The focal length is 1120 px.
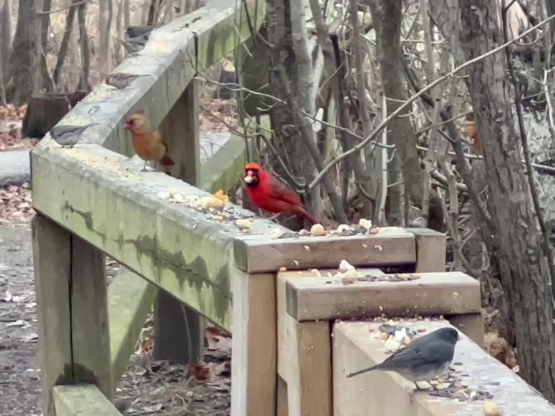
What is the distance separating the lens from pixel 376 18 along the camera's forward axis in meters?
4.18

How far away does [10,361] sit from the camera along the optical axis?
5269mm

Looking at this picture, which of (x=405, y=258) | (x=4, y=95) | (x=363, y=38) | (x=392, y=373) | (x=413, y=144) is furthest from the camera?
(x=4, y=95)

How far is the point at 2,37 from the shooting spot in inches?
907

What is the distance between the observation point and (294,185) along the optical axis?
14.9ft

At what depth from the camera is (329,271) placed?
1.55 metres

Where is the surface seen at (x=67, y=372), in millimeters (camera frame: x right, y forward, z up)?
(-554, 2931, -435)

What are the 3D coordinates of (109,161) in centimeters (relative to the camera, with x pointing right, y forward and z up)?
(-40, 263, 11)

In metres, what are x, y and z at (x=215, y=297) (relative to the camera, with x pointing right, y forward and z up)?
(-0.10, 1.85, -0.15)

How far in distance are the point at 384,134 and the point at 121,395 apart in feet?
5.22

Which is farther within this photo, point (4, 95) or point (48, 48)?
point (48, 48)

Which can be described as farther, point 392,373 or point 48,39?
point 48,39

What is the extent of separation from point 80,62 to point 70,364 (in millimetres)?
23237

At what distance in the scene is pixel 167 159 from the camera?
454 centimetres

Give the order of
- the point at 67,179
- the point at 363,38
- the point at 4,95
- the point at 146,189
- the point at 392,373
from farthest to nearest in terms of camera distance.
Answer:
1. the point at 4,95
2. the point at 363,38
3. the point at 67,179
4. the point at 146,189
5. the point at 392,373

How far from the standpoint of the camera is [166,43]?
13.7 feet

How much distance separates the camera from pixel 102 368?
296cm

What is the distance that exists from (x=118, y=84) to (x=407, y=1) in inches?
111

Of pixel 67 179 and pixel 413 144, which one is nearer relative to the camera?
pixel 67 179

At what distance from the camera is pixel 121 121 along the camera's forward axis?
3.20 meters

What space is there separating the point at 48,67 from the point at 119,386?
2183cm

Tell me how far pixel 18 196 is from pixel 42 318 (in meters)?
8.12

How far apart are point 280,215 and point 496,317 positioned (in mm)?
1382
